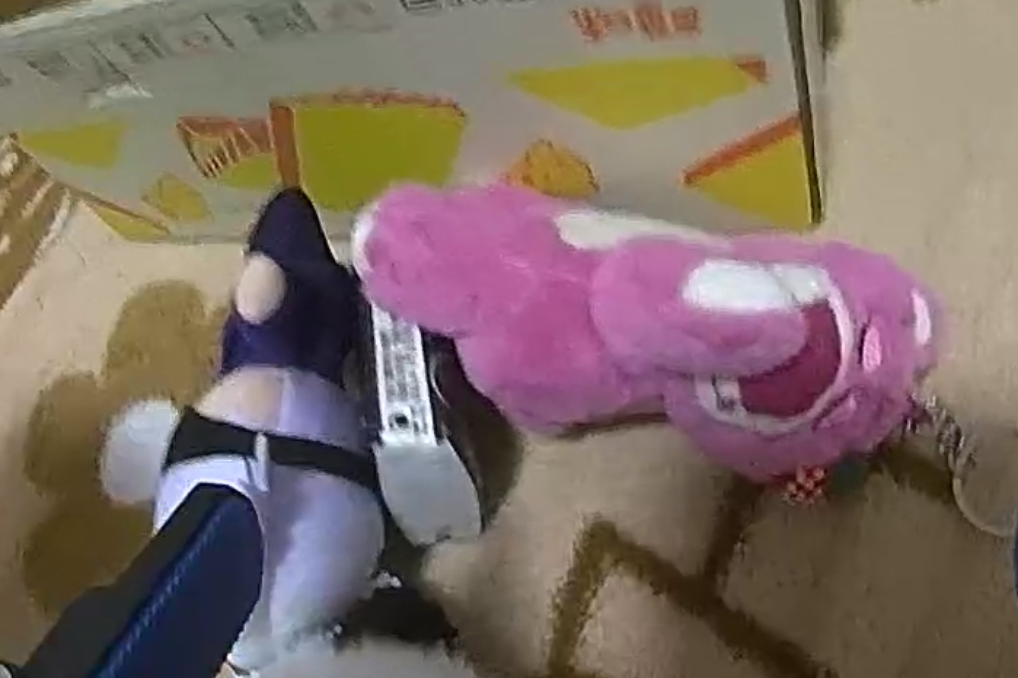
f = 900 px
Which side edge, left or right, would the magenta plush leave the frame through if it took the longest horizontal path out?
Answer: Left
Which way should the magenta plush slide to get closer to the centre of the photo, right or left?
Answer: Left
